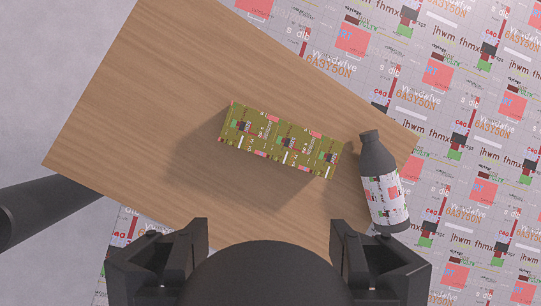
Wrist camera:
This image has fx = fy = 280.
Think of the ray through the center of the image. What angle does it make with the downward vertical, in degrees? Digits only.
11
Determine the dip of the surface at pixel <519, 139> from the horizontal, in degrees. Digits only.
0
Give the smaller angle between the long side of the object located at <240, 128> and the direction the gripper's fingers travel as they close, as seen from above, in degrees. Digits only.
19
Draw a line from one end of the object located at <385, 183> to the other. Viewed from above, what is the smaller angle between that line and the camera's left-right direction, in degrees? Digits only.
73
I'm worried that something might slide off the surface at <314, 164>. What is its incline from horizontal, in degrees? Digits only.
0
